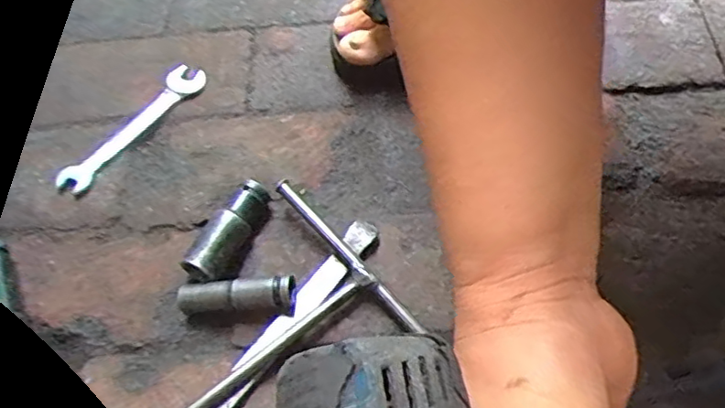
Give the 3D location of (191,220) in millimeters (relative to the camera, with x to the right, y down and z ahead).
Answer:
(-133, 13, 489)

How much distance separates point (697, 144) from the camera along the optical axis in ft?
1.60

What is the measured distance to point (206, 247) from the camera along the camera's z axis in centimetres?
44.3

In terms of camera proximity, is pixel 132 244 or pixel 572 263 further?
pixel 132 244

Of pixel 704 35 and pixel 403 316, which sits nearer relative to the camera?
pixel 403 316

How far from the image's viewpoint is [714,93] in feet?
1.69

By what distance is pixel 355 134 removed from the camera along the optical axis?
521 millimetres

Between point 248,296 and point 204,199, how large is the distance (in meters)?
0.11

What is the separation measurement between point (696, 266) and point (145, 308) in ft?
1.27

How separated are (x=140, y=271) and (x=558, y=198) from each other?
1.139ft

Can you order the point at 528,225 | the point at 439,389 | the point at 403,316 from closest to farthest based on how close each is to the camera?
1. the point at 439,389
2. the point at 528,225
3. the point at 403,316

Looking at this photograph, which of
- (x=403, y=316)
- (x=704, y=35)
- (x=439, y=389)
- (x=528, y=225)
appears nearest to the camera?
(x=439, y=389)

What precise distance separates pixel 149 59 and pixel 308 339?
321mm

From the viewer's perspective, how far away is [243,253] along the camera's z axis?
18.33 inches

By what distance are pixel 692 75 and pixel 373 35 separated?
0.879ft

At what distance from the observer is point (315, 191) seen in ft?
1.62

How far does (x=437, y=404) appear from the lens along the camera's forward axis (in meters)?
0.17

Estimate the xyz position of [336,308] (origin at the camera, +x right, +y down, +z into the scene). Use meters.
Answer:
(-0.018, 0.071, 0.425)

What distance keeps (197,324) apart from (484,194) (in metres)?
0.30

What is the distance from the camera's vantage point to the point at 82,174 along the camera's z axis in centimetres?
51.3

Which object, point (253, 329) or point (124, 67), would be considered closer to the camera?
point (253, 329)

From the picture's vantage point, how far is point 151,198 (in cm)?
49.9

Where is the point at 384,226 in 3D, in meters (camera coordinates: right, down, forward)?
(0.016, 0.017, 0.473)
